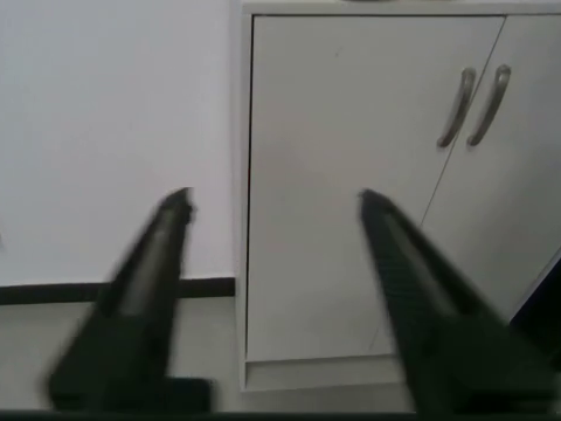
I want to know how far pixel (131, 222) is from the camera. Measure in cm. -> around 68.8 cm
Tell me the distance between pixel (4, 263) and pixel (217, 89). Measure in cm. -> around 55.2 cm
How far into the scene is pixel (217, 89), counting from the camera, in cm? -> around 56.8 cm
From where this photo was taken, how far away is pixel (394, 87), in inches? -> around 14.0 in
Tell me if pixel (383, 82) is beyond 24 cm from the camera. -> yes
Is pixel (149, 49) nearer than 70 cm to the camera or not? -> yes
